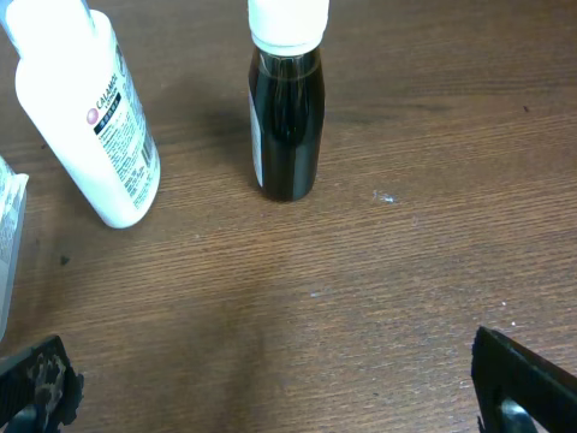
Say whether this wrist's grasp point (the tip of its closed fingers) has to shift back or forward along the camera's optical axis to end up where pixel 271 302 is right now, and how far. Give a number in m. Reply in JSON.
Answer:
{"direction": "forward", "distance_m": 0.101}

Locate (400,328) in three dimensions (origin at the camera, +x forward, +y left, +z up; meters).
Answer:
(0.192, -0.053, -0.054)

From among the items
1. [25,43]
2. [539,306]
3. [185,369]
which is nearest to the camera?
[25,43]

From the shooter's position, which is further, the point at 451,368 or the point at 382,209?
the point at 382,209

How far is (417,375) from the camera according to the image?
7.14 inches

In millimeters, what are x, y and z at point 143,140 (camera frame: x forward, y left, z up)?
(189, 72, 38)

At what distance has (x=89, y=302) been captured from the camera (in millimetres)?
192

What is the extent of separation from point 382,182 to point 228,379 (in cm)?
13.9

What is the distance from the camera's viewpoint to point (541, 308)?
0.200 m

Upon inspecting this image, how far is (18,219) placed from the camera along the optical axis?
0.205m

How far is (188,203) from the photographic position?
224 mm

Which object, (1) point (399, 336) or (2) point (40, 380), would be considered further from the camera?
(1) point (399, 336)

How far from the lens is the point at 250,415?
169 mm

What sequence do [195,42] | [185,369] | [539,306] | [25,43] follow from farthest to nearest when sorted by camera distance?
[195,42] > [539,306] > [185,369] > [25,43]

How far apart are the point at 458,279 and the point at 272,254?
96mm

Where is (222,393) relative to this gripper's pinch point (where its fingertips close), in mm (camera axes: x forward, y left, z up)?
(79, 21, -45)

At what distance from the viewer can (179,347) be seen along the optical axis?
0.183m

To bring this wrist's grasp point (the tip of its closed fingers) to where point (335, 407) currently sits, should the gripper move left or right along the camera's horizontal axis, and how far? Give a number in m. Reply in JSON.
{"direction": "right", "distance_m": 0.029}

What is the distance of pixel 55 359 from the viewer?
8.0cm

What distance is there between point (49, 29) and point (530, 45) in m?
0.325

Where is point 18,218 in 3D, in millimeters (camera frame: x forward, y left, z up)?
(205, 152, -1)

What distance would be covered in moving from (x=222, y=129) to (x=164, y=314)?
12.6 centimetres

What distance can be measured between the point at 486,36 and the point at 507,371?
0.306 meters

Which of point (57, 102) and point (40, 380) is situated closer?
point (40, 380)

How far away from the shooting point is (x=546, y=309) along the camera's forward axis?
0.655 ft

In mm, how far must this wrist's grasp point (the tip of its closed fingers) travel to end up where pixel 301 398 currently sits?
93

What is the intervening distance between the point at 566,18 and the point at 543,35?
0.031 meters
